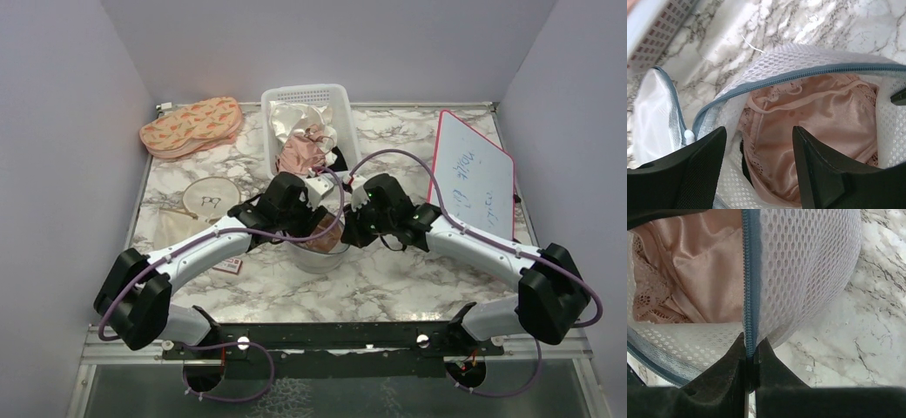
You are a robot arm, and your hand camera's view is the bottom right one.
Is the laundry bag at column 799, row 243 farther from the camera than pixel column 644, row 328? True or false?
false
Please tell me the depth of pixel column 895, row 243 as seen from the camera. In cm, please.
The camera is 20.7 centimeters from pixel column 895, row 243.
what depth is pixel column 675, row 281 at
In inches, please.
7.5 inches or so.
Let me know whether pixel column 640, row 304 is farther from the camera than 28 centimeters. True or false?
false
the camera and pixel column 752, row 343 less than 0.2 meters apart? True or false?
true
